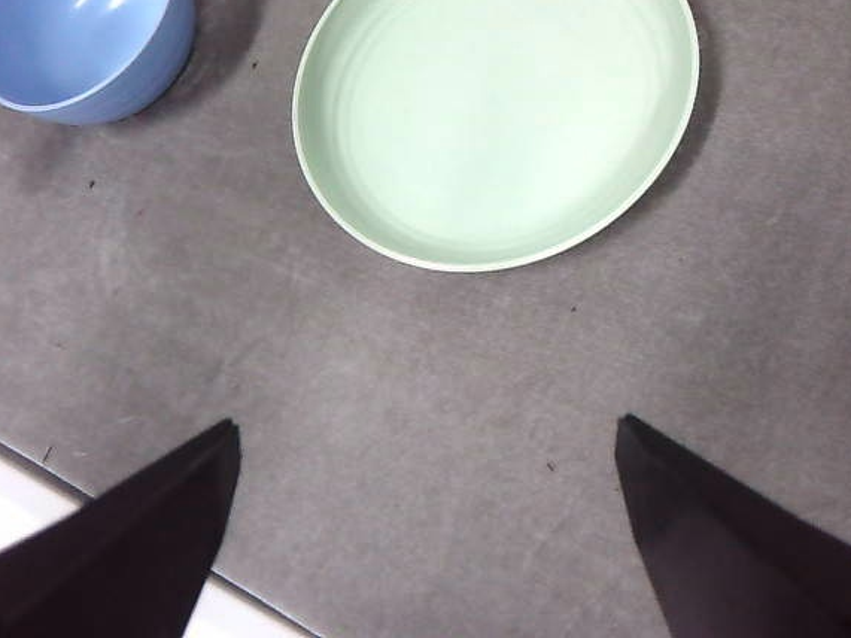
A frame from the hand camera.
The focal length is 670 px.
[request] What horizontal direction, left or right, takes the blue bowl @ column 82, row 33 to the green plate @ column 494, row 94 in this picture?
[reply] right
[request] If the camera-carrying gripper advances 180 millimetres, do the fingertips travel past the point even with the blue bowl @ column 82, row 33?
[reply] nope
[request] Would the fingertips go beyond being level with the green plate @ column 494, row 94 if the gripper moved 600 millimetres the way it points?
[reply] yep
